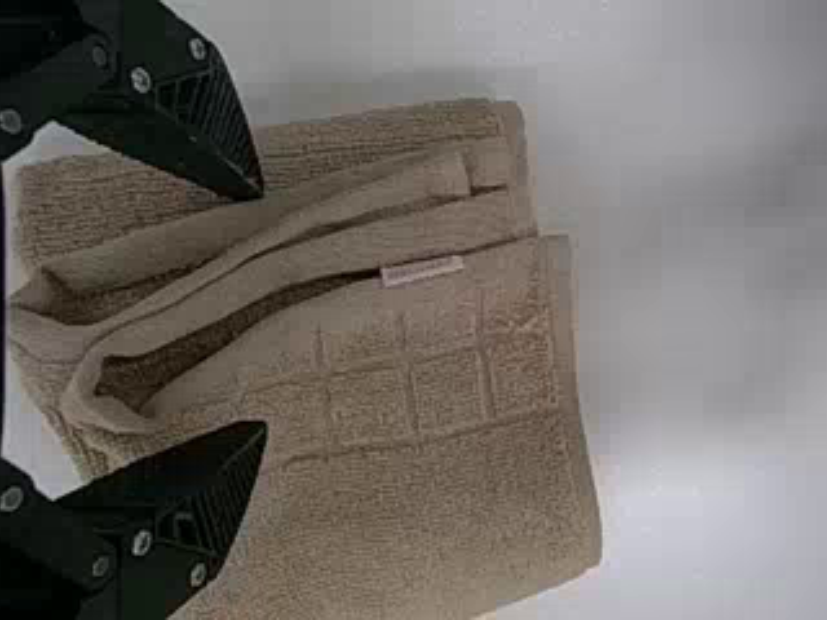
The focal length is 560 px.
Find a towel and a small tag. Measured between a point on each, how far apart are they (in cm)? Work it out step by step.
Towel: at (345, 308), depth ≈ 19.8 cm
Small tag: at (425, 269), depth ≈ 20.0 cm
Offset across the image ≈ 3.1 cm
Depth offset = 20.0 - 19.8 = 0.2 cm
Straight-line distance = √(offset across the image² + depth offset²) = √(3.1² + 0.2²) = 3.1 cm
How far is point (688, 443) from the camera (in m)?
0.29
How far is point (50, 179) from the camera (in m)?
0.18
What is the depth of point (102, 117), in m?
0.13
